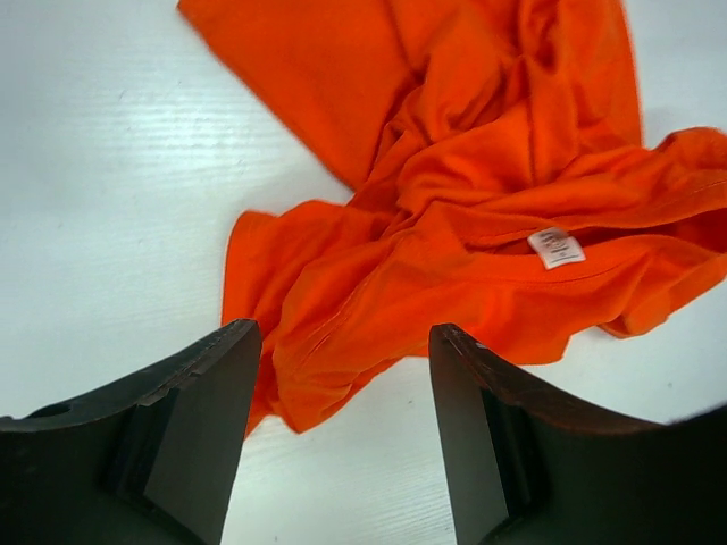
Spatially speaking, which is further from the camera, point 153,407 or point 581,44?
point 581,44

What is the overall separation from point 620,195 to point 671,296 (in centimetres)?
9.2

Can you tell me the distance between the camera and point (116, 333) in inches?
10.73

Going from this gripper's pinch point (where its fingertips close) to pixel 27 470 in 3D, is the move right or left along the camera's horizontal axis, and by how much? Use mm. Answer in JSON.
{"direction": "left", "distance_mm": 32}

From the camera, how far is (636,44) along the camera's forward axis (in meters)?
0.336

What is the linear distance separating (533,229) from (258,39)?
20.8cm

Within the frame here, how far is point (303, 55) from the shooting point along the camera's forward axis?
27.6 centimetres

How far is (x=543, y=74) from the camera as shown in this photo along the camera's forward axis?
0.262 metres

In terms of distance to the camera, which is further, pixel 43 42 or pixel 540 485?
pixel 43 42

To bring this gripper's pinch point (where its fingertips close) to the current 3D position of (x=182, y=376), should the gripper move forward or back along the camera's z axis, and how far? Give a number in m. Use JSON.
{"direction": "back", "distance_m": 0.057}

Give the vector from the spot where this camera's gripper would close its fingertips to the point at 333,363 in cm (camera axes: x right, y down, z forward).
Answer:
(-0.8, 2.7, 8.4)

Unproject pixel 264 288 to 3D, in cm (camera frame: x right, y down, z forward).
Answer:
(-6.0, 0.6, 28.2)

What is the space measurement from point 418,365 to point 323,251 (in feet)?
0.370

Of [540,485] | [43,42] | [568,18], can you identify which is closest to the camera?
[540,485]

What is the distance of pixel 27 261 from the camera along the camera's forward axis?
25.9 centimetres

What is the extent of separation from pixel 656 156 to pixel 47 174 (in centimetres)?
38.2

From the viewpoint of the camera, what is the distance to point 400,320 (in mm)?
256

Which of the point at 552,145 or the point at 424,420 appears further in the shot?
the point at 424,420

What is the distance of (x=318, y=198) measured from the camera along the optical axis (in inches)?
11.54

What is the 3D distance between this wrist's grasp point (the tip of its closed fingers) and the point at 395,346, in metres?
0.105

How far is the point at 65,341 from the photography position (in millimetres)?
267

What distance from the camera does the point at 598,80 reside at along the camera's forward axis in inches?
12.58

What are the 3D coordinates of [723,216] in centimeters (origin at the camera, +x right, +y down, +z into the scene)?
(21.8, -3.8, 26.3)

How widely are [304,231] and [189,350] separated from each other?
16.6cm

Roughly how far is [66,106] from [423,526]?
36.7cm

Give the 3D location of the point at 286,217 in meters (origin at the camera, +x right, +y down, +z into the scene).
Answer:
(-0.043, -0.037, 0.268)

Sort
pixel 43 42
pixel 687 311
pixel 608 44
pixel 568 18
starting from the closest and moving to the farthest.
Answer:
pixel 43 42, pixel 568 18, pixel 608 44, pixel 687 311
